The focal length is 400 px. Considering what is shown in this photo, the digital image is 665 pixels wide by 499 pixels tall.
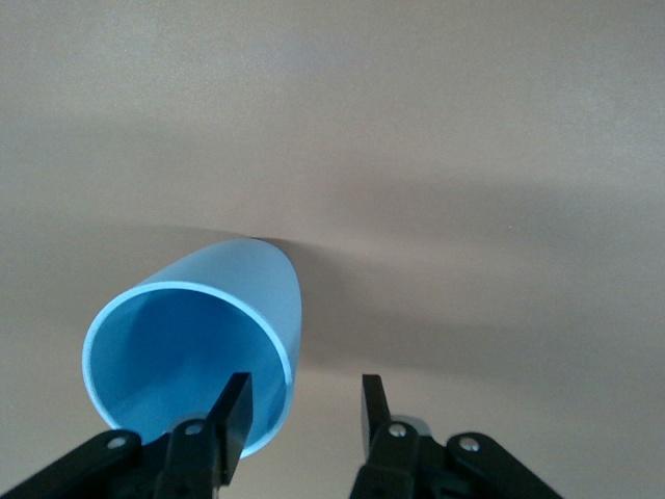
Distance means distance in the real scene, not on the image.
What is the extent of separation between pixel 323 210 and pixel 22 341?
8.82 inches

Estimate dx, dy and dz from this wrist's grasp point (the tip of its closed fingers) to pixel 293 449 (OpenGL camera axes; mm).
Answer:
(-19, -82, -122)

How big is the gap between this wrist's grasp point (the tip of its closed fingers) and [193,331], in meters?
0.087

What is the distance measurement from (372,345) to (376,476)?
170 millimetres

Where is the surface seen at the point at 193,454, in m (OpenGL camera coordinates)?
(-0.036, -0.052, -0.103)

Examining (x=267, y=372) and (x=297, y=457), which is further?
(x=297, y=457)

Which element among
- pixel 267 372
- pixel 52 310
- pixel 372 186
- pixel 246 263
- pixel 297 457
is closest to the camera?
pixel 246 263

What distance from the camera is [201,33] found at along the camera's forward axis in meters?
0.208

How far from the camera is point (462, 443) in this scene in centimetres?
10.7

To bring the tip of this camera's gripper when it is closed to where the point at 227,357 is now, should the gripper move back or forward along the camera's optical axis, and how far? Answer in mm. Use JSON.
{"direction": "forward", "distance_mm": 55}

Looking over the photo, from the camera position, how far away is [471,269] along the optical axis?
24.0 cm

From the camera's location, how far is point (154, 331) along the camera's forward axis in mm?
192

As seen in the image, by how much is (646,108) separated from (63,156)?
0.322 meters

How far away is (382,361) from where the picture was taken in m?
0.261

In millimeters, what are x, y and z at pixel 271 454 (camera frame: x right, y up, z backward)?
(-46, -147, -288)

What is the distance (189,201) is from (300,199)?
0.215 ft

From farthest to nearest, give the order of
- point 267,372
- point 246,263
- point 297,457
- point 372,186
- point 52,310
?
point 297,457
point 52,310
point 372,186
point 267,372
point 246,263

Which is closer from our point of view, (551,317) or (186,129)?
(186,129)

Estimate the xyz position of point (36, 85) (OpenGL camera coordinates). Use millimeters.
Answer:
(-164, 91, -219)

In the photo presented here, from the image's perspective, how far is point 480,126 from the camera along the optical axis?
0.215 m

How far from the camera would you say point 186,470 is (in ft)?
0.302

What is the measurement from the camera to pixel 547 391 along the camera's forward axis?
262mm

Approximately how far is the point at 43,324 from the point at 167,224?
0.117m

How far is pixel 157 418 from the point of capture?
167 millimetres

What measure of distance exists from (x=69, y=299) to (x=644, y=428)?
1.279 feet

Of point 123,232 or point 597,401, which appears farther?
point 597,401

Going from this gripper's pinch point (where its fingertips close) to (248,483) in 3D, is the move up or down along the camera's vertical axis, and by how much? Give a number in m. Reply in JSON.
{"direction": "down", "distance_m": 0.114}
